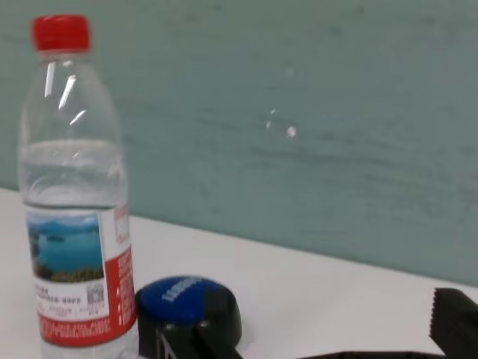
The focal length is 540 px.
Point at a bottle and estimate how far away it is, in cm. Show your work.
Pixel: (72, 173)
Endpoints: (25, 207), (126, 198)
Apparent size = sqrt((126 - 25)**2 + (207 - 198)**2) = 101 px
Physical size ~ 5.8 cm
Distance = focal length * physical size / apparent size = 540 * 5.8 / 101 = 31.0 cm
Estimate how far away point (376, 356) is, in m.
0.122
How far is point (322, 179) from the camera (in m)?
0.545
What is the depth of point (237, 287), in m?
0.500
